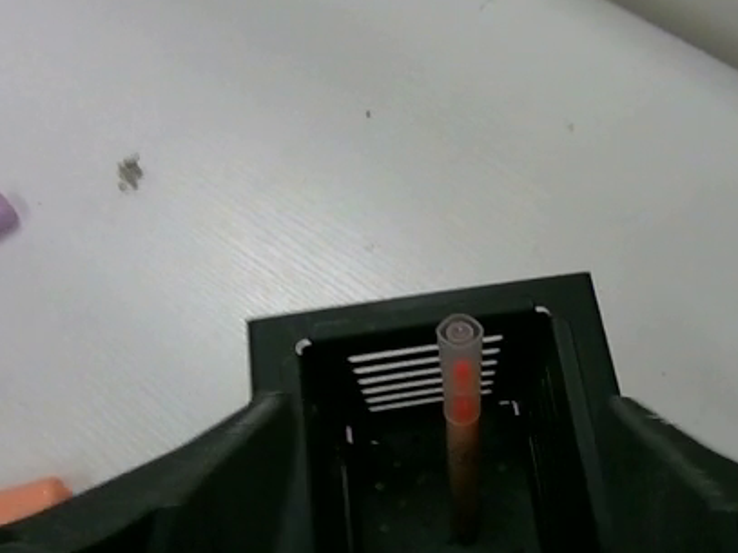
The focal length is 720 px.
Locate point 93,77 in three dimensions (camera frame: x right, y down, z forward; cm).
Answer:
(-15.8, -11.5, 43.6)

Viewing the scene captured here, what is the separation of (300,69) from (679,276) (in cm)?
24.1

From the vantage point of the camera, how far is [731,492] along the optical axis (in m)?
0.084

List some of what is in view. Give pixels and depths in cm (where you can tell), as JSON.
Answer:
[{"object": "orange pen", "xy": [459, 423]}, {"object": "black container", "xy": [416, 325], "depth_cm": 21.3}]

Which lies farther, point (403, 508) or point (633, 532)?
point (403, 508)

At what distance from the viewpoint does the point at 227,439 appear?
11.7cm

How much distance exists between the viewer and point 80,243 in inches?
15.32

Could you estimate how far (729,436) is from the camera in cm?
31.1

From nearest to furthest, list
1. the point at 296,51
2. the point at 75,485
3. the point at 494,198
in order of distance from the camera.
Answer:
the point at 75,485 < the point at 494,198 < the point at 296,51

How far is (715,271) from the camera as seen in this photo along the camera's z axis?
34.5 centimetres

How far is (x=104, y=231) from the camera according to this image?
391 mm

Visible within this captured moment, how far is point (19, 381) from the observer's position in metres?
0.360

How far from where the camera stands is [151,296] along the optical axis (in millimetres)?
372

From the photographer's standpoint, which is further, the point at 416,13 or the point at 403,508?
the point at 416,13

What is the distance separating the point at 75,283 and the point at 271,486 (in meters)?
0.282

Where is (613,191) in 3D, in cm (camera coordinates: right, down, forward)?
(13.0, -4.5, 37.0)

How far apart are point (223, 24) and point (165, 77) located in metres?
0.048

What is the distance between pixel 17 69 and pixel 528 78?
0.977 ft
